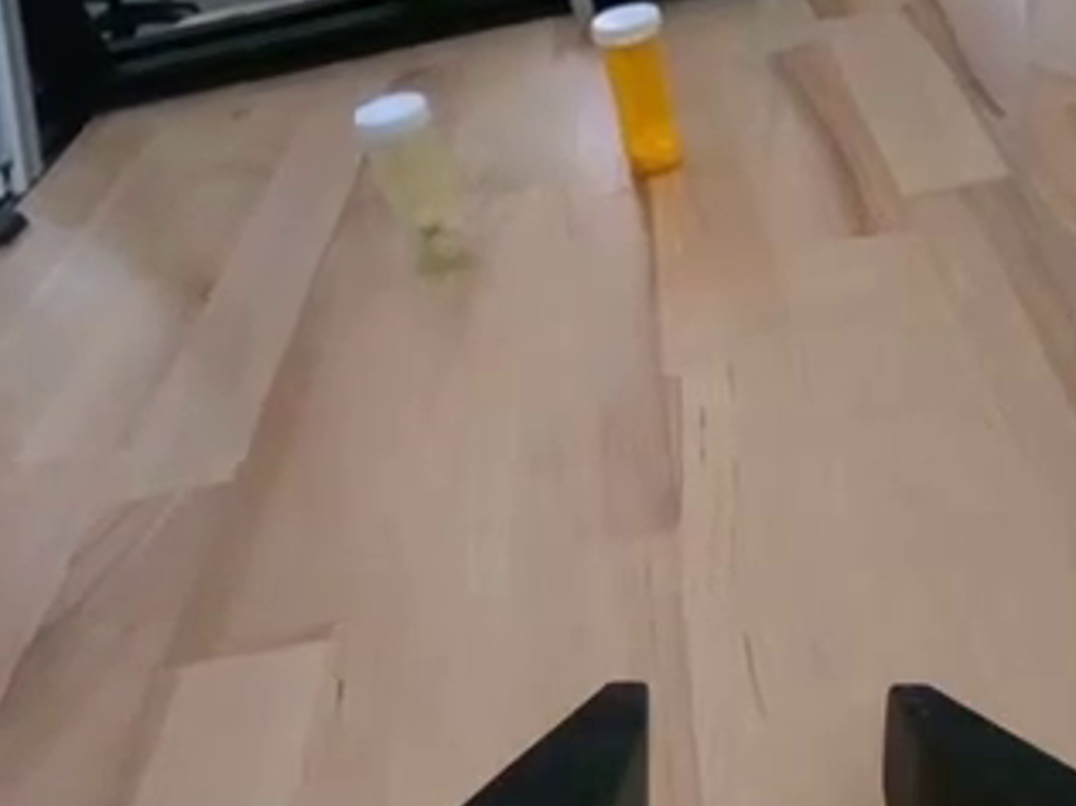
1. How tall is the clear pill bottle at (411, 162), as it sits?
2.4 inches
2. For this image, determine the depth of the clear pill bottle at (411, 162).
15.7 inches
